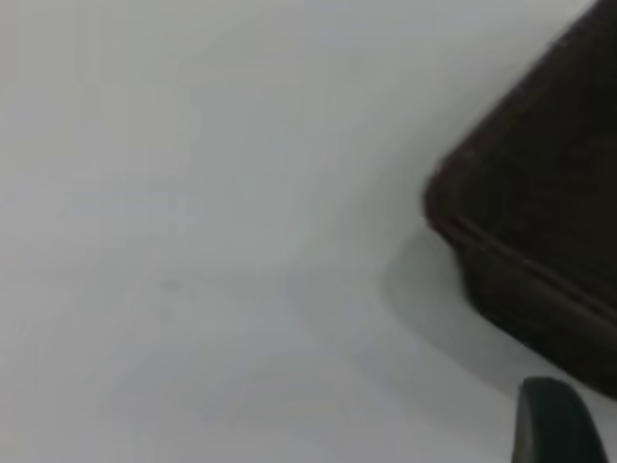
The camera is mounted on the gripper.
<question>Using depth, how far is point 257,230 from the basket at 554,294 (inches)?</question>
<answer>8.1</answer>
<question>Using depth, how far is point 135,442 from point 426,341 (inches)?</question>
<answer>6.9</answer>
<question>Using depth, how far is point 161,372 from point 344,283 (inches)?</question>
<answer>4.8</answer>
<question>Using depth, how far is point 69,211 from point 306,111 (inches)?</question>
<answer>7.0</answer>
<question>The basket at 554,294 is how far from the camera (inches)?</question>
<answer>16.2</answer>
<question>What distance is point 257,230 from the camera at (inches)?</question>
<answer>21.3</answer>
